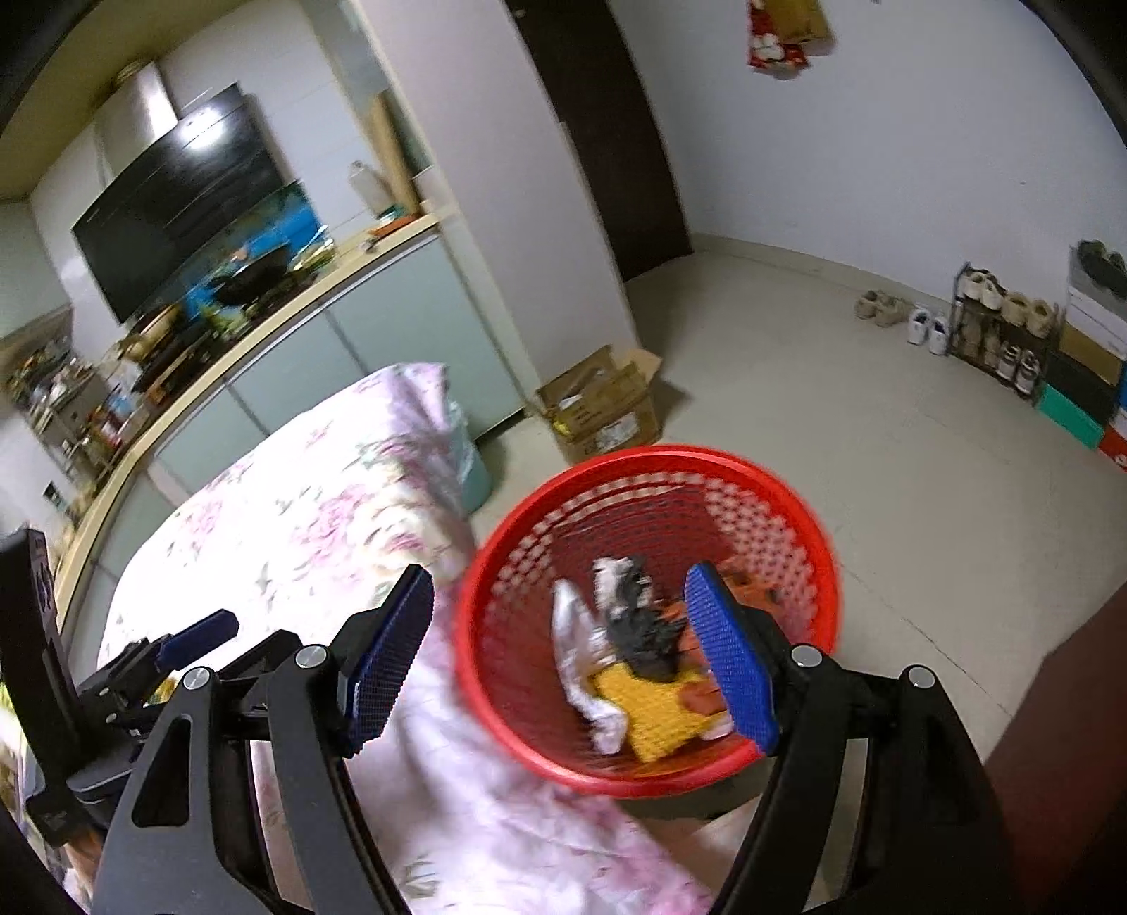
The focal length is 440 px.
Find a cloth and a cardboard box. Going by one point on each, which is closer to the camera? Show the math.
Cloth: pixel (299, 538), depth ≈ 31.5 cm
Cardboard box: pixel (600, 405), depth ≈ 107.3 cm
Depths: 31.5 < 107.3
Closer: cloth
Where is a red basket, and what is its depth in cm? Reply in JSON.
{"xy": [678, 506], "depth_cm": 28.8}
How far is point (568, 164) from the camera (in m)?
0.858
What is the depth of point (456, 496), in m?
0.381
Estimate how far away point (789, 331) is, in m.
1.367
